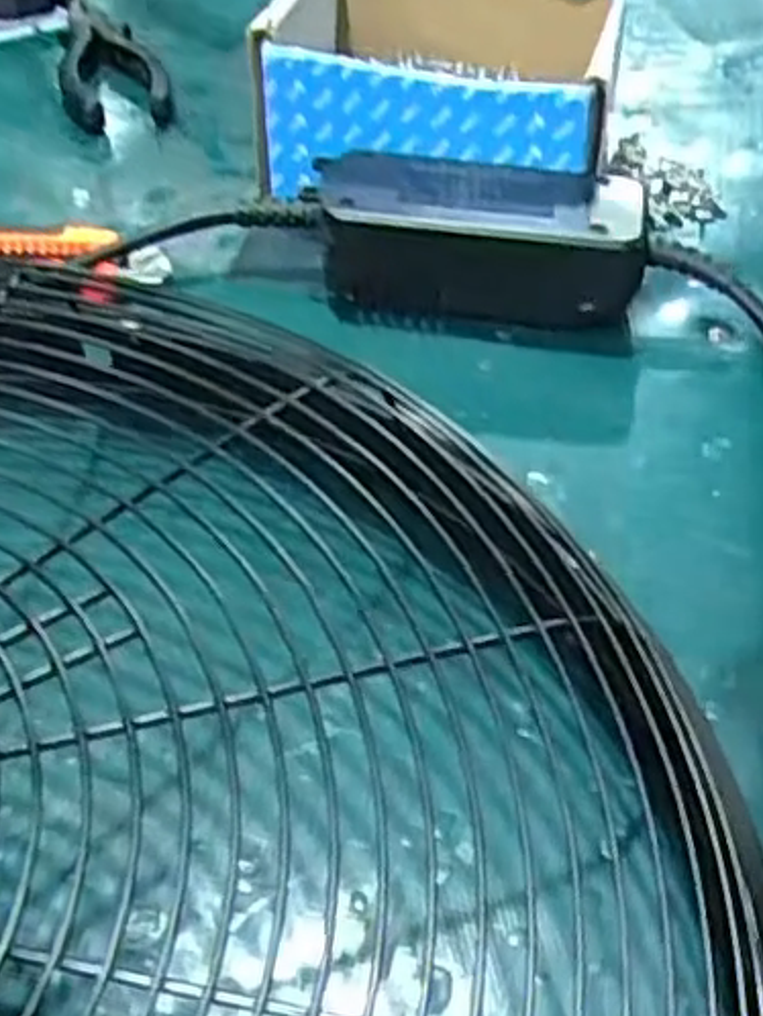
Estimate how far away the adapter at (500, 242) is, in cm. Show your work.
Edge pixels: (321, 227), (647, 257)
Actual size ≈ 12.3 cm
Size in pixels = √((647 - 321)² + (257 - 227)²) = 327 px
Focal length ≈ 1140 px
Distance from the camera = focal length · actual size / size in pixels = 1140 · 12.3 / 327 = 42.9 cm
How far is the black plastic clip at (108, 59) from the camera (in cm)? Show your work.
Edge pixels: (84, 0), (85, 134)
Actual size ≈ 6.5 cm
Size in pixels = √((85 - 84)² + (134 - 0)²) = 134 px
Distance from the camera = focal length · actual size / size in pixels = 1140 · 6.5 / 134 = 55.3 cm
